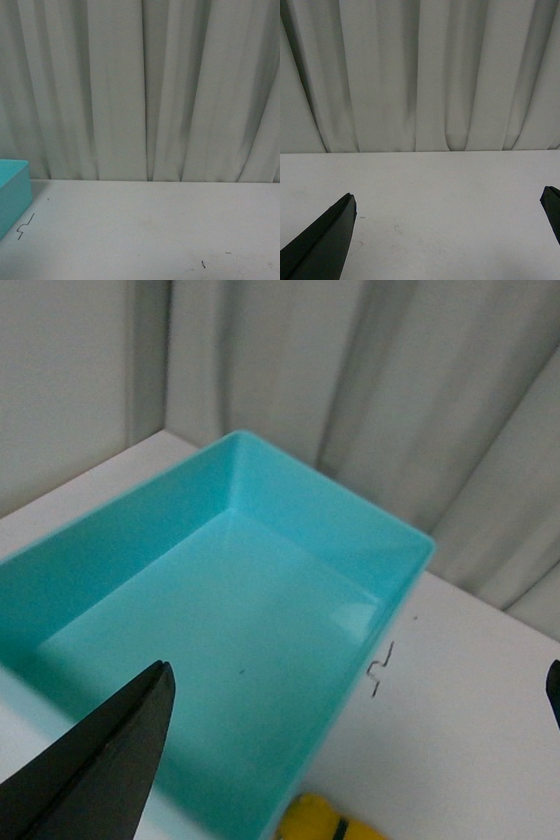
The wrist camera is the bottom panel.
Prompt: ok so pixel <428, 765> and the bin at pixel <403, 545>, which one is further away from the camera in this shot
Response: The bin at pixel <403, 545>.

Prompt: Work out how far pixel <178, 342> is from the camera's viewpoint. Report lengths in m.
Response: 0.532 meters.

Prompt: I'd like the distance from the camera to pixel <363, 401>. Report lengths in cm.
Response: 46.5 centimeters.

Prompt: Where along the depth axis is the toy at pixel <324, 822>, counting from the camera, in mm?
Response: 328 millimeters.

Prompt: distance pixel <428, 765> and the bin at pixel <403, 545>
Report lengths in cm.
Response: 20.3 centimeters.

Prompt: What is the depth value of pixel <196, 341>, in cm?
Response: 51.4 centimeters.

